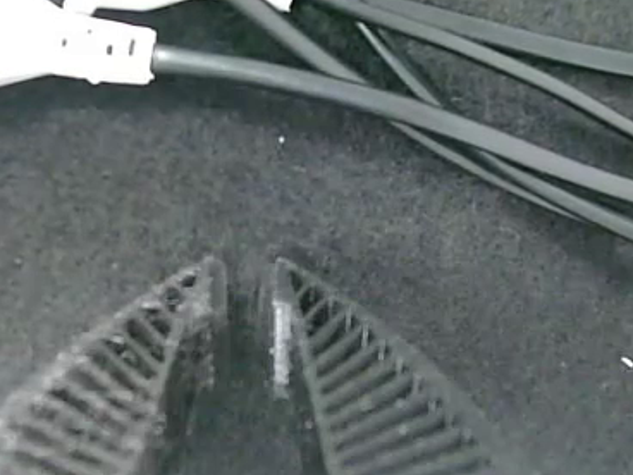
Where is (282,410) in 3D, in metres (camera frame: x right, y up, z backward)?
(-0.006, -0.029, -0.135)

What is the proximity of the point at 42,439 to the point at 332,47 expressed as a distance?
0.085 metres

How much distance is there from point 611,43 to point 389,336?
3.09 inches

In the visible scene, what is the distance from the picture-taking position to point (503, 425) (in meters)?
0.146

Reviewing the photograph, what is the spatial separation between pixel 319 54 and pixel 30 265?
6.1 cm

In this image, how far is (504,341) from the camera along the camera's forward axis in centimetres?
14.6

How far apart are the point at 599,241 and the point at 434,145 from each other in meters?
0.037

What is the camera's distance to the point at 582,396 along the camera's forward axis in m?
0.148

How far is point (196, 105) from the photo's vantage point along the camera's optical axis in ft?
0.448

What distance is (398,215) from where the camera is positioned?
0.143 metres

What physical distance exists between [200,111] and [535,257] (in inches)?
2.64

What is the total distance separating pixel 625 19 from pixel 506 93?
28 mm

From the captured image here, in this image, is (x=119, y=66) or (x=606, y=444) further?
(x=606, y=444)

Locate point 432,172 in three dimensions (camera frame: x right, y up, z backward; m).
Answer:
(0.021, 0.012, -0.144)

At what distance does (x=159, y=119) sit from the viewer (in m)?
0.135

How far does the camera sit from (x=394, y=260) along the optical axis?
0.466ft

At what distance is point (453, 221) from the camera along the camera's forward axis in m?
0.144

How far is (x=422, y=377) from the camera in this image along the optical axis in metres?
0.104

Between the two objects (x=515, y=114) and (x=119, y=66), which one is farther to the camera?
(x=515, y=114)

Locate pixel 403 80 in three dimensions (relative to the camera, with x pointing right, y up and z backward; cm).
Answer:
(1.6, 2.9, -14.1)
